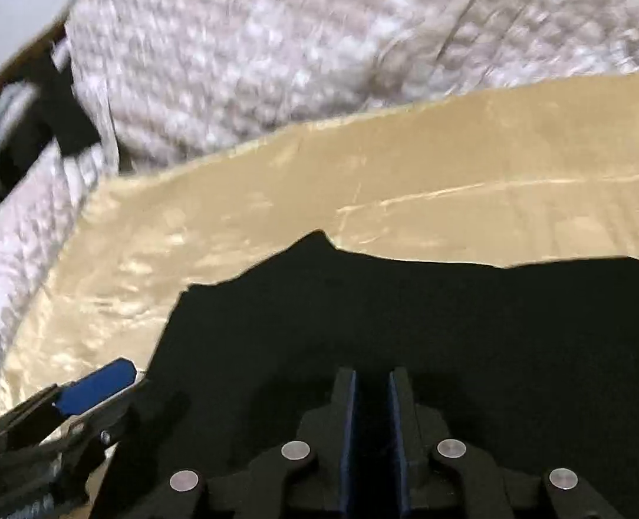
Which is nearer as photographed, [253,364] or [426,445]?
[426,445]

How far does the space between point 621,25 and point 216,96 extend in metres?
0.535

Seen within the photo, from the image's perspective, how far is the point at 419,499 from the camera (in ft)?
0.206

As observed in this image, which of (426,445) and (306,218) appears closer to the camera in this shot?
(426,445)

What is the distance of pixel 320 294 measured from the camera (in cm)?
19.9

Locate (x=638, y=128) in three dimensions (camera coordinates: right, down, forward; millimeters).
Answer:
(237, -110, 184)

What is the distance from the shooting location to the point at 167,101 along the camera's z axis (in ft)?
1.612

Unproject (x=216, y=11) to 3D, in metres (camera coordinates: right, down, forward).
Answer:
(-0.156, -0.344, 0.404)

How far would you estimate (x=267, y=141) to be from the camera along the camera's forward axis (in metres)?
0.428

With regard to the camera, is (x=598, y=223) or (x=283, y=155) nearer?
(x=598, y=223)

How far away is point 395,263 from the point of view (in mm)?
190

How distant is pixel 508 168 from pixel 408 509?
0.737 ft

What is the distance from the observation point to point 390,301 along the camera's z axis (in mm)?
175

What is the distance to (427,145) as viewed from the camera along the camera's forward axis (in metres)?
0.281

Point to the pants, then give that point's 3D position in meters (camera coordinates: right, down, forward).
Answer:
(490, 339), at (0.071, 0.033, 0.137)

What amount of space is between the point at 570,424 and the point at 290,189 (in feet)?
0.934

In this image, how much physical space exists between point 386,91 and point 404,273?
0.981 feet

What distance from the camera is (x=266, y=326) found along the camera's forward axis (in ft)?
0.673
